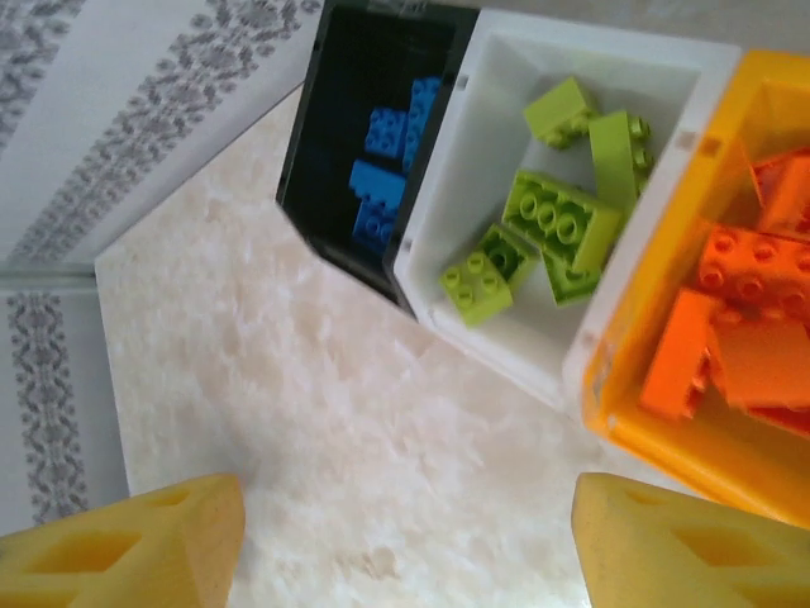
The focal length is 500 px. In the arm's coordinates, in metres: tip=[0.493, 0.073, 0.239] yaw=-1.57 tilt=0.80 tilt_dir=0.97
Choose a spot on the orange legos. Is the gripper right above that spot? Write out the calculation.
Orange legos: at (747, 317)
Spot straight below the gripper: (663, 371)
Error right in the image: about 0.034 m
Error up in the image: about 0.027 m
Image right, in the arm's axes = (cos(yaw), sin(yaw)) = (cos(-1.57), sin(-1.57)) = (0.001, -1.000)
Image up, in the arm's axes = (-sin(yaw), cos(yaw)) = (1.000, 0.001)
Move = error right * image right + error up * image up = 0.034 * (0.001, -1.000) + 0.027 * (1.000, 0.001) = (0.027, -0.034) m
Target = tip + move = (0.493, 0.073) + (0.027, -0.034) = (0.520, 0.039) m
Distance to move = sqrt(0.027^2 + (-0.034)^2) = 0.043 m
Lined up (within 0.02 m)? 0.043 >= 0.02, so no
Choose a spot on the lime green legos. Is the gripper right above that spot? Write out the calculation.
Lime green legos: at (563, 222)
Spot straight below the gripper: (663, 371)
Error right in the image: about -0.044 m
Error up in the image: about 0.074 m
Image right, in the arm's axes = (cos(yaw), sin(yaw)) = (cos(-1.57), sin(-1.57)) = (0.001, -1.000)
Image up, in the arm's axes = (-sin(yaw), cos(yaw)) = (1.000, 0.001)
Move = error right * image right + error up * image up = -0.044 * (0.001, -1.000) + 0.074 * (1.000, 0.001) = (0.074, 0.044) m
Target = tip + move = (0.493, 0.073) + (0.074, 0.044) = (0.567, 0.117) m
Distance to move = sqrt(0.074^2 + 0.044^2) = 0.086 m
Lined up (within 0.02 m)? 0.086 >= 0.02, so no
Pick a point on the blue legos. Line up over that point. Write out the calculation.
Blue legos: at (380, 177)
Spot straight below the gripper: (663, 371)
Error right in the image: about -0.180 m
Error up in the image: about 0.118 m
Image right, in the arm's axes = (cos(yaw), sin(yaw)) = (cos(-1.57), sin(-1.57)) = (0.001, -1.000)
Image up, in the arm's axes = (-sin(yaw), cos(yaw)) = (1.000, 0.001)
Move = error right * image right + error up * image up = -0.180 * (0.001, -1.000) + 0.118 * (1.000, 0.001) = (0.118, 0.180) m
Target = tip + move = (0.493, 0.073) + (0.118, 0.180) = (0.611, 0.253) m
Distance to move = sqrt(0.118^2 + 0.180^2) = 0.215 m
Lined up to begin with (within 0.02 m)? 0.215 >= 0.02, so no
